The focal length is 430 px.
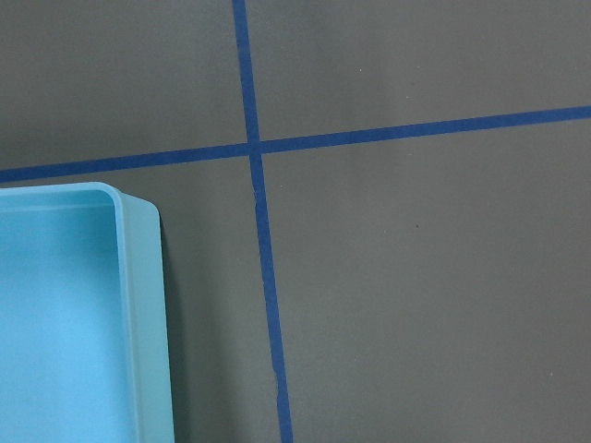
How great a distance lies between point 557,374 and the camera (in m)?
0.361

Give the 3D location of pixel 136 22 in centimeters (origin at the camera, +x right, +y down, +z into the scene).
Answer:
(-12.9, -15.9, 34.3)

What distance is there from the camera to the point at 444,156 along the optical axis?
0.353m

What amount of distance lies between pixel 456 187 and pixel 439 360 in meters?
0.146

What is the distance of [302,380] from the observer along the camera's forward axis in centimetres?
35.6

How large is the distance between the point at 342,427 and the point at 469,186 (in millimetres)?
228

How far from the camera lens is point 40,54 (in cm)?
34.2

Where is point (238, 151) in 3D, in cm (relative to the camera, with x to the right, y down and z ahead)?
(-4.7, -5.6, 34.9)

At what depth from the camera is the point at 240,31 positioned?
0.345m

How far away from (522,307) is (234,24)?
0.335 meters

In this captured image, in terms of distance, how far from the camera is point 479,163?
0.353 metres

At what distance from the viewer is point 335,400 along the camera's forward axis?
357 millimetres

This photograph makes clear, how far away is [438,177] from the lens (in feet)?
1.159

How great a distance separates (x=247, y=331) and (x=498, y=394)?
219mm

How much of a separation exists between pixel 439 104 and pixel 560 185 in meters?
0.123

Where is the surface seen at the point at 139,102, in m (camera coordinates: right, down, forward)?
(-0.126, -0.095, 0.345)

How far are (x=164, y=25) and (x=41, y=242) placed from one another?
20.2cm

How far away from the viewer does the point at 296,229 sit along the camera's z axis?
352 mm
